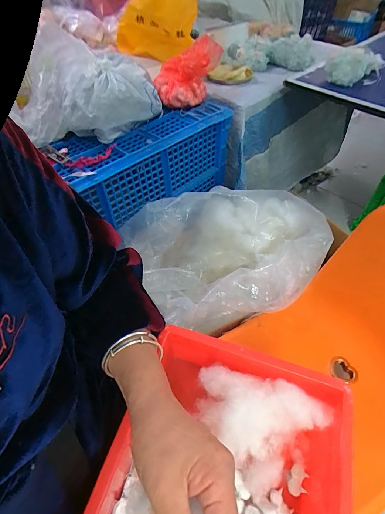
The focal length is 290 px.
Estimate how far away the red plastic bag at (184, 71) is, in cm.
69.9
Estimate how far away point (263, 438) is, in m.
0.328
